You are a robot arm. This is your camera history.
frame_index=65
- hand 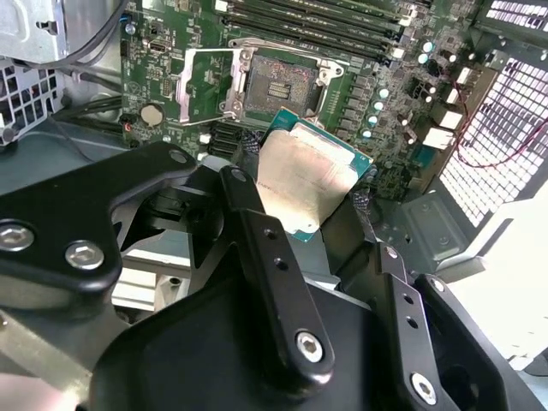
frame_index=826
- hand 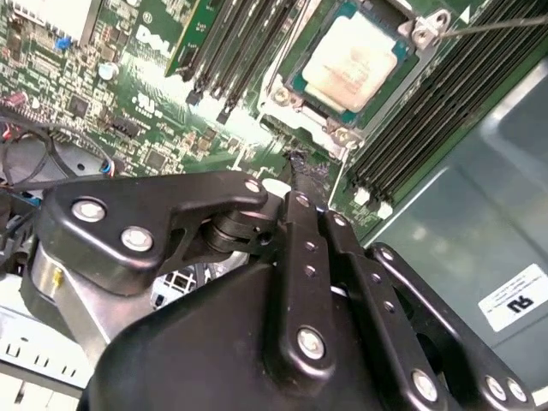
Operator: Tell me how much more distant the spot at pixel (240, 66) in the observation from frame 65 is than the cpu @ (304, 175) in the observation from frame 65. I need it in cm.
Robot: Roughly 15.1 cm.
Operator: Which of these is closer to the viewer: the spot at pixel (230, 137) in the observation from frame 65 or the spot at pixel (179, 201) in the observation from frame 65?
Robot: The spot at pixel (179, 201) in the observation from frame 65 is nearer.
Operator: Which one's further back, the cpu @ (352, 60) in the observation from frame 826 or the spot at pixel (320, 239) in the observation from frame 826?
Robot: My answer is the cpu @ (352, 60) in the observation from frame 826.
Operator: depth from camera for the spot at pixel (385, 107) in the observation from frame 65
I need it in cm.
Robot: It's about 31.8 cm away.
